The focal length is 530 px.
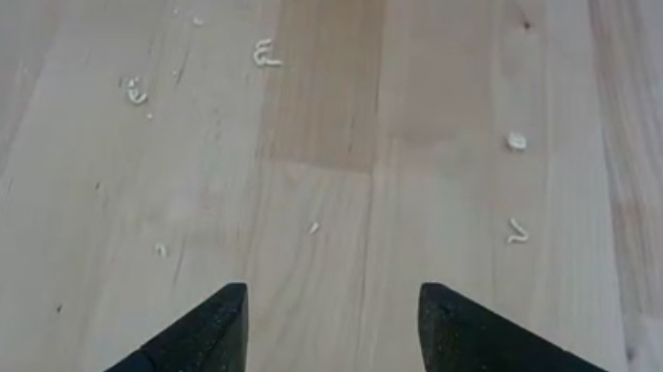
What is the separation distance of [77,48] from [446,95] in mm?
162

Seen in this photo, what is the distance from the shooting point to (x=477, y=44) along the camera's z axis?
0.25 meters

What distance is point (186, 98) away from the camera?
221 millimetres

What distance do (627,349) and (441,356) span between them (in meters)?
0.15

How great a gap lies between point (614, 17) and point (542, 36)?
4.0 centimetres

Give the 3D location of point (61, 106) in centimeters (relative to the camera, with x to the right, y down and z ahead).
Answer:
(-11.3, -3.3, 21.2)

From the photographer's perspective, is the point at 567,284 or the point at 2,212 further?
the point at 567,284

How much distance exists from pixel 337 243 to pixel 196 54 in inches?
4.09

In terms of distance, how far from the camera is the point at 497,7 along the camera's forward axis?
0.859ft

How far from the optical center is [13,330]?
17.4 centimetres

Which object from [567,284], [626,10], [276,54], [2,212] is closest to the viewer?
[2,212]

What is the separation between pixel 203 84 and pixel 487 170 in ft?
0.41

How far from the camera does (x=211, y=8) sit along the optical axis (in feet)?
0.79

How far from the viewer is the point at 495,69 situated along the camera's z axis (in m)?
0.25

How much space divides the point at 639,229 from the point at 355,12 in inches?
6.00

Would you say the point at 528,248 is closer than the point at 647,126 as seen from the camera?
Yes

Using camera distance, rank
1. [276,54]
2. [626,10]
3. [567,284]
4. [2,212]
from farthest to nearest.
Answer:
[626,10], [276,54], [567,284], [2,212]

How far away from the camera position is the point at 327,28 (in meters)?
0.24

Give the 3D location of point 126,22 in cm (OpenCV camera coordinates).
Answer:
(-9.2, -7.4, 23.2)

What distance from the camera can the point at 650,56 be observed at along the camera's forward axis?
10.29 inches

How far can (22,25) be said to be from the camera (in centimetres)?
22.5

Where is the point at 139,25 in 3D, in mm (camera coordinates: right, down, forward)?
(-86, -72, 233)

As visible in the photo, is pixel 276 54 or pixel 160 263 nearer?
pixel 160 263
